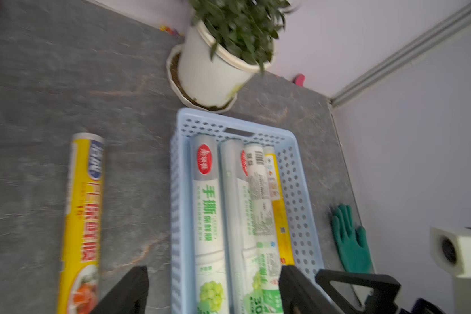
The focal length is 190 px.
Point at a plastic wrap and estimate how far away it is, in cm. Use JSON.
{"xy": [208, 220], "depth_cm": 30.1}
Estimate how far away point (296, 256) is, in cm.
36.7
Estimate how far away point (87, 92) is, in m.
0.324
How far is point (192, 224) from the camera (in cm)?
29.7
